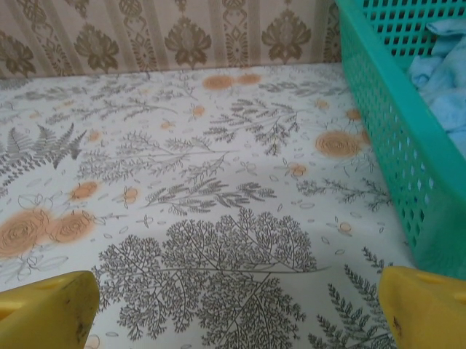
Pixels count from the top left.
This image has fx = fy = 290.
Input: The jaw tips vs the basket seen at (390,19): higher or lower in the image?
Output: lower
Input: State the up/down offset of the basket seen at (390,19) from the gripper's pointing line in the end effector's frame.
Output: up 3.8in
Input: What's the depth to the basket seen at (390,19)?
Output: 12.8in
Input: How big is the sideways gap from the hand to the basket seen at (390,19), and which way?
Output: right 7.1in
